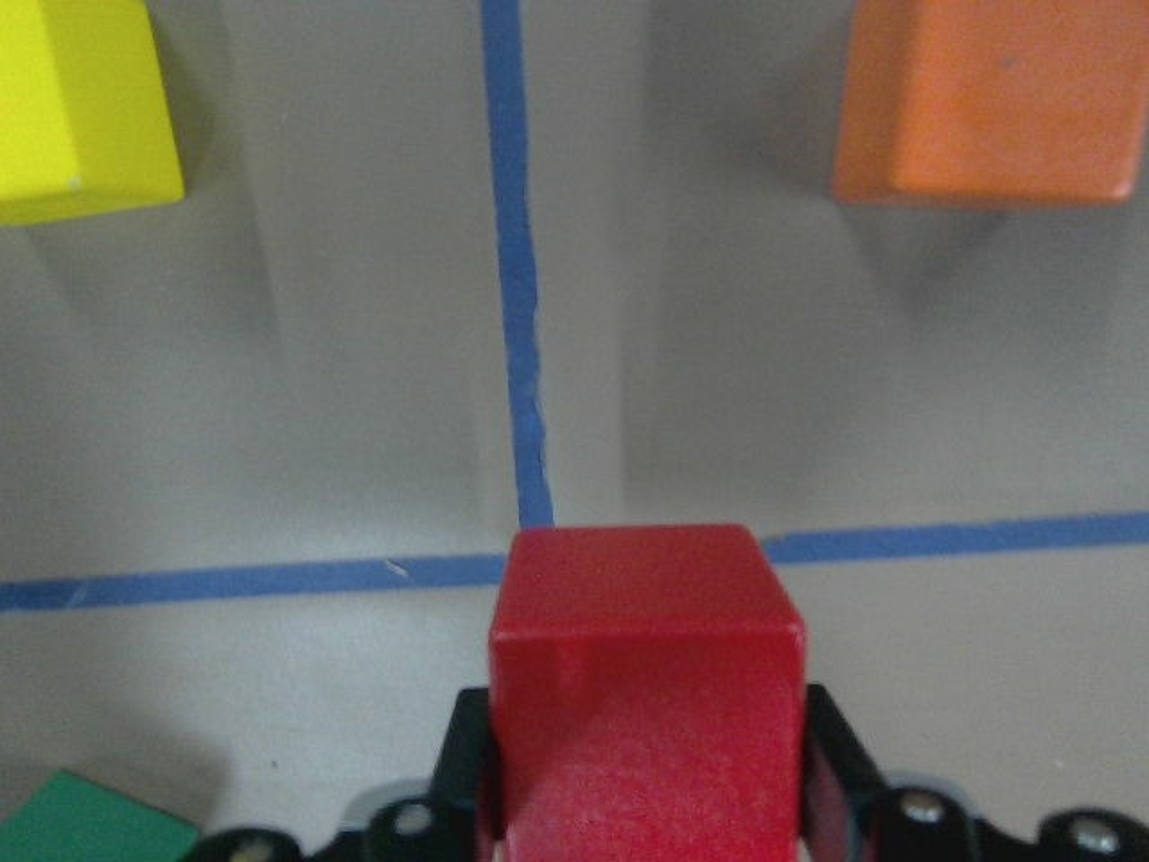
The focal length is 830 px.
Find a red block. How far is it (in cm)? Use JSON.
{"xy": [649, 645], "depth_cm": 13.2}
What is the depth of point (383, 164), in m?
0.217
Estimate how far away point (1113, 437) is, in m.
0.228
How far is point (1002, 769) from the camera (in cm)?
25.3
